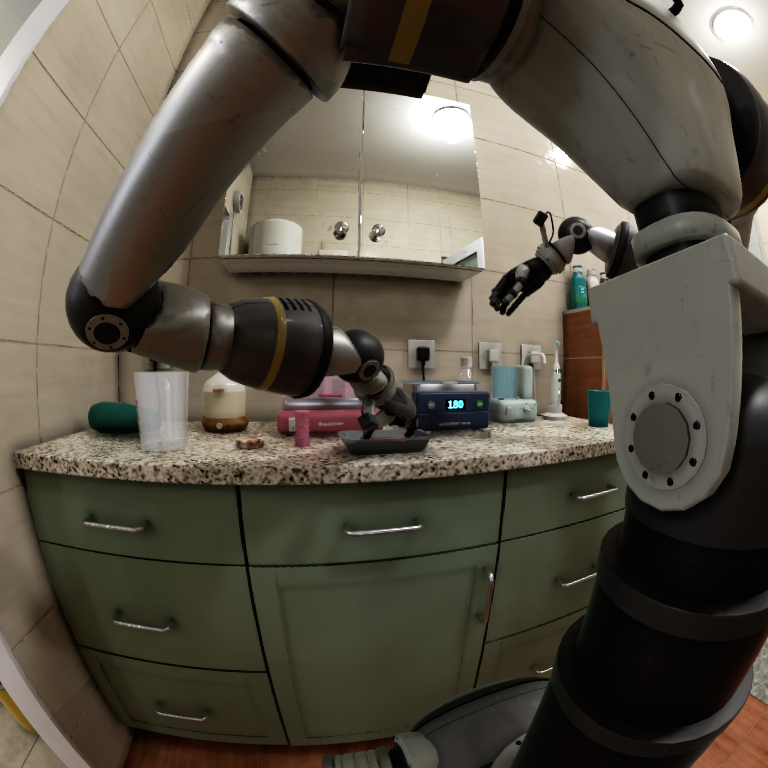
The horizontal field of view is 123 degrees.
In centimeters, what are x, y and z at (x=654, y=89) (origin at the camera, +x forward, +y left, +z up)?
(10.7, -14.7, 16.0)

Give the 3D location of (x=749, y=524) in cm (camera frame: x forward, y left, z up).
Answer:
(9.0, -16.2, -6.2)

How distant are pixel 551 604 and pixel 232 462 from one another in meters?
0.751

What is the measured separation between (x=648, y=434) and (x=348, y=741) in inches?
38.87

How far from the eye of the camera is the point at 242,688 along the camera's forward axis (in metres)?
0.516

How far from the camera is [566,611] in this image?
676mm

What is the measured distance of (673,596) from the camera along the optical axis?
0.369ft

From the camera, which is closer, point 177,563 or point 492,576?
point 177,563

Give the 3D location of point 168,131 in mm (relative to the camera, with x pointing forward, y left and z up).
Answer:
(154, 133, 156)

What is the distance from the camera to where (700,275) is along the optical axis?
3.94 inches

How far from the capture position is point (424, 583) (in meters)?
0.587

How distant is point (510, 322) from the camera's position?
111.1cm

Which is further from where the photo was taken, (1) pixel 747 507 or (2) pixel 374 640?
(2) pixel 374 640

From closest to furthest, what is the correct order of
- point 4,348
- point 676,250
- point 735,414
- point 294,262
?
point 735,414 → point 676,250 → point 4,348 → point 294,262

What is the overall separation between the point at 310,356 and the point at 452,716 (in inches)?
18.91

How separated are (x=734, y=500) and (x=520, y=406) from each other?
0.858 m

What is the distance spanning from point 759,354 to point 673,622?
186 mm

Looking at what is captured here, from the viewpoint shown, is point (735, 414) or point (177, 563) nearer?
point (735, 414)

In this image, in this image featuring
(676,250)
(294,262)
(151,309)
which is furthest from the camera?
(294,262)

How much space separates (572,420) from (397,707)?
0.909m

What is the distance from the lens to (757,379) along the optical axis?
0.355 ft

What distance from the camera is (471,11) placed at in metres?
0.105

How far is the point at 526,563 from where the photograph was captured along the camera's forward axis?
63.5 centimetres
